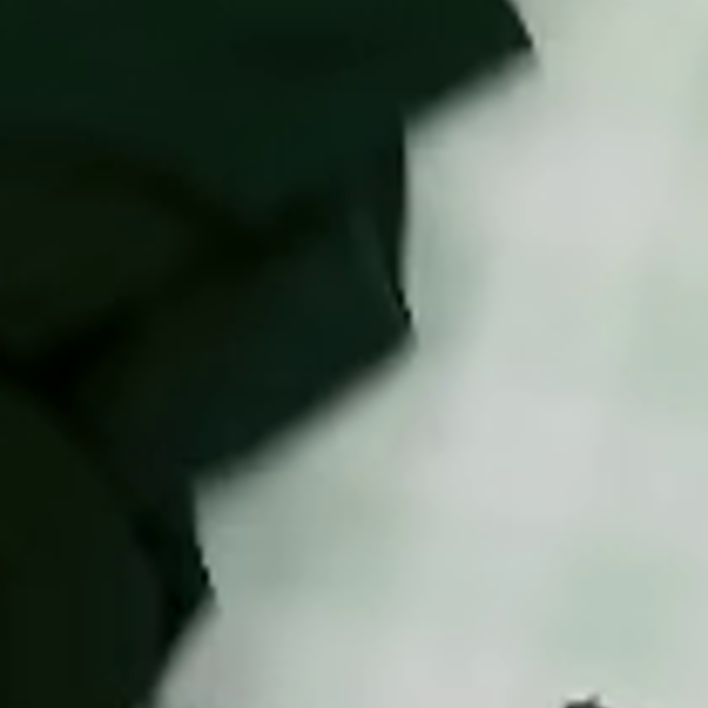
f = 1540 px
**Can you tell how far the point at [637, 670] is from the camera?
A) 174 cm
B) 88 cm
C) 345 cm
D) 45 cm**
D

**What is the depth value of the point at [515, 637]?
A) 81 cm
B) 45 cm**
B

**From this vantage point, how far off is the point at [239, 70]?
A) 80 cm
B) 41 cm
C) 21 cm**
B

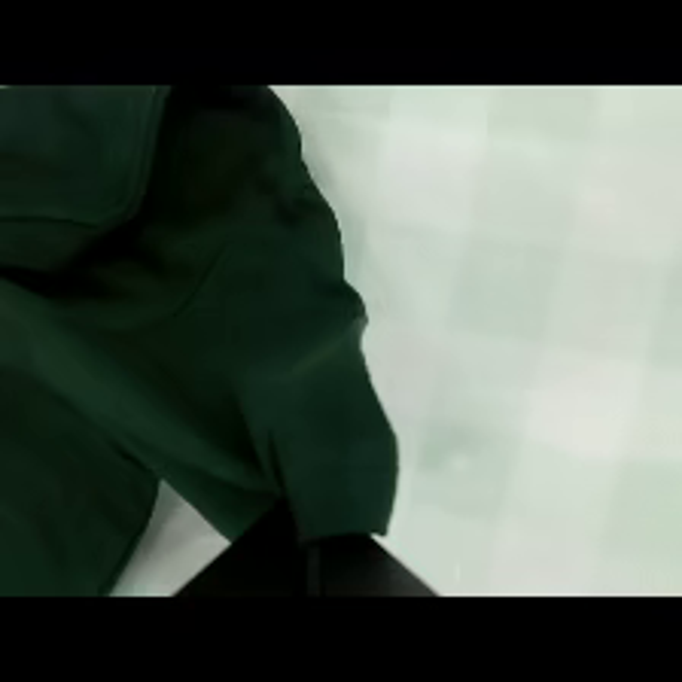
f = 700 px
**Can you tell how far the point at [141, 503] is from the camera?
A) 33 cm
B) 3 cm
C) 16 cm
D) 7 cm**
A

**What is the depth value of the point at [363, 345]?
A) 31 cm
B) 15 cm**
A

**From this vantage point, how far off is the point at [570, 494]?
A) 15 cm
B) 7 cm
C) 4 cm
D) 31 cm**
D

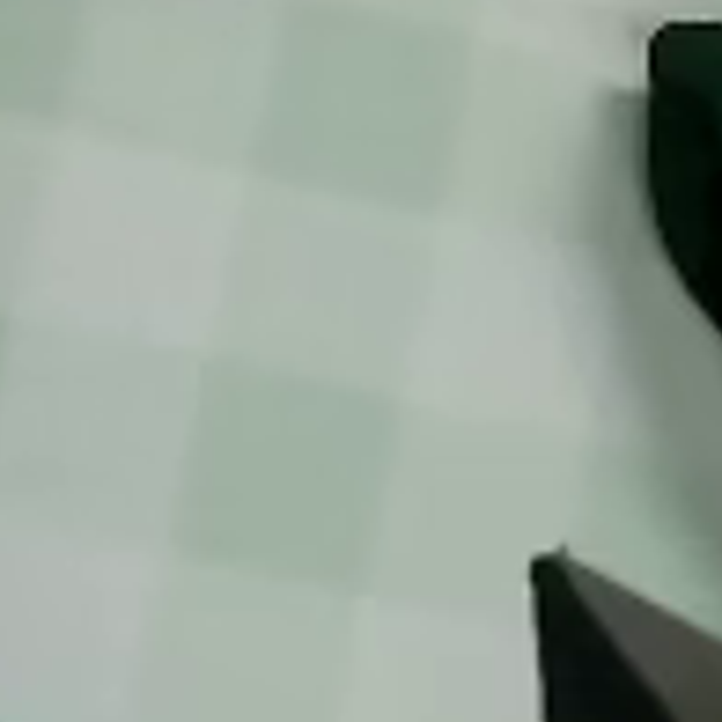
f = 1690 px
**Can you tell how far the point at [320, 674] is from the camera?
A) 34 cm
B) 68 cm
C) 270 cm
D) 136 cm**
A

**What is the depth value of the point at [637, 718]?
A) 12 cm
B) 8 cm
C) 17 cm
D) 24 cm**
C

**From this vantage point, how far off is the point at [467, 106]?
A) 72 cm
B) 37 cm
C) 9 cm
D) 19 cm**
B

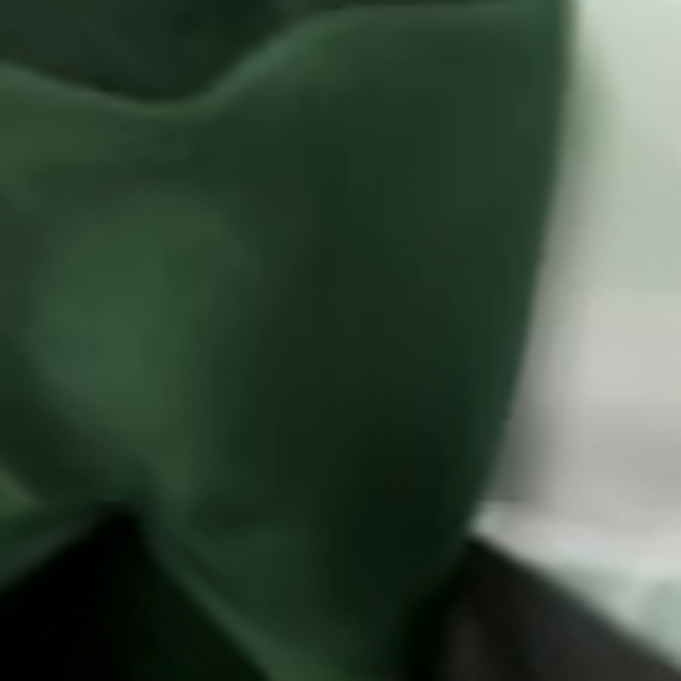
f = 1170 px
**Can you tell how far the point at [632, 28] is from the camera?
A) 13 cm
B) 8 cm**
A

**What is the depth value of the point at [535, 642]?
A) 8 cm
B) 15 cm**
B

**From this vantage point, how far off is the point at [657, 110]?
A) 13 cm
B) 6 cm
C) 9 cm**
A

